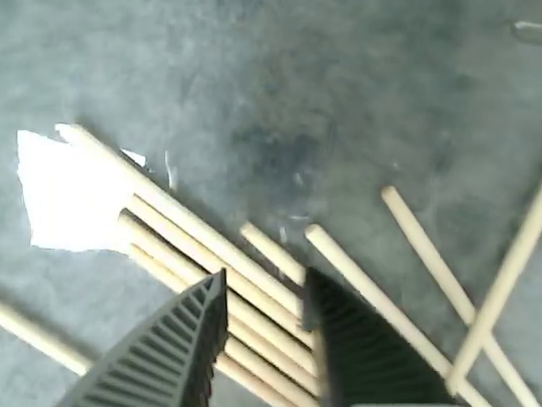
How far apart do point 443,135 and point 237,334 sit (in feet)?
0.306

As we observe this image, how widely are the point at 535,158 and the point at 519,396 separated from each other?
0.095m

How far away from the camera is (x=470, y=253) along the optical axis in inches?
5.95

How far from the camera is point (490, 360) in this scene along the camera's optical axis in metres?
0.166

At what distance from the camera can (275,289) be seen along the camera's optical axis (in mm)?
148

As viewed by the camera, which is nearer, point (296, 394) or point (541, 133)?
point (541, 133)

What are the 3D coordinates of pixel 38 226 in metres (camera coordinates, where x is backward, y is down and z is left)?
(-0.140, 0.007, 0.072)

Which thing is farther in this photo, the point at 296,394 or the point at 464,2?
the point at 296,394

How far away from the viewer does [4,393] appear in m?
0.167

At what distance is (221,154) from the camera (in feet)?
0.437

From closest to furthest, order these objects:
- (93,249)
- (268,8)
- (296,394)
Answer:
(268,8) < (93,249) < (296,394)

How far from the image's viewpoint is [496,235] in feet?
0.488

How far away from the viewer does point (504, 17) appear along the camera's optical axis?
0.397ft

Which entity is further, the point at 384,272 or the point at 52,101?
the point at 384,272

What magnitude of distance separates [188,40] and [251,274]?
0.238 feet

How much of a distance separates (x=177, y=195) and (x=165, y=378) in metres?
0.063

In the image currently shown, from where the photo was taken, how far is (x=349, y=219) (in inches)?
5.66

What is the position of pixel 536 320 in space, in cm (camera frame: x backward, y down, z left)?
(-16.4, 4.2, -9.5)

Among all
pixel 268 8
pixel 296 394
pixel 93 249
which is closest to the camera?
pixel 268 8

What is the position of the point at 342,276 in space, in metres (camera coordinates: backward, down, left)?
(-0.152, 0.024, -0.024)

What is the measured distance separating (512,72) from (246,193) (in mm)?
82

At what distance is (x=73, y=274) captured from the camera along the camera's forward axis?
0.147 m

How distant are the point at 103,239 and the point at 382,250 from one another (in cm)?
9.0
